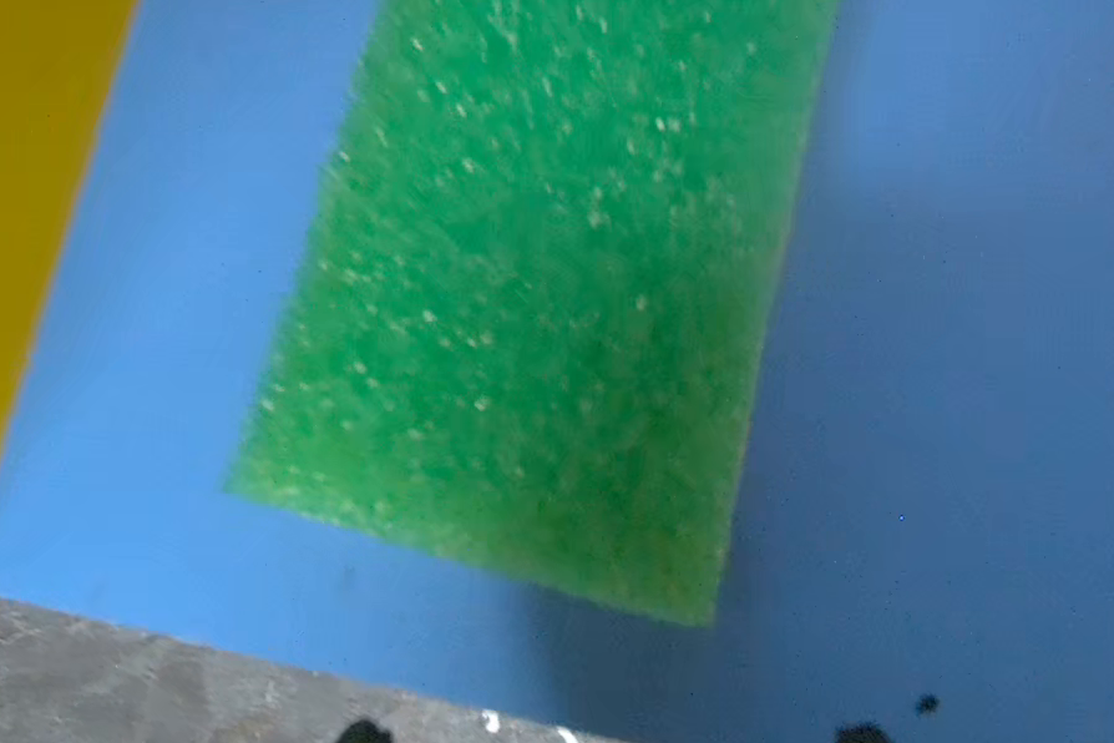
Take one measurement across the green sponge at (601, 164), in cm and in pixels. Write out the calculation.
Actual size ≈ 6.7 cm
Endpoints: (350, 90), (793, 221)
Size in the image = √((793 − 350)² + (221 − 90)²) = 462 px
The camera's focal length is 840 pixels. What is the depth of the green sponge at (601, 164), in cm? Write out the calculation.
Depth = focal length × actual size / size in the image = 840 × 6.7 / 462 = 12.2 cm
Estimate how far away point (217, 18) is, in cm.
15.4
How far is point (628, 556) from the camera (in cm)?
10.9
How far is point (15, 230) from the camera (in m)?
0.137
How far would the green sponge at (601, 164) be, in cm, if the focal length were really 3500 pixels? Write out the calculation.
Depth = focal length × actual size / size in the image = 3500 × 6.7 / 462 = 50.8 cm
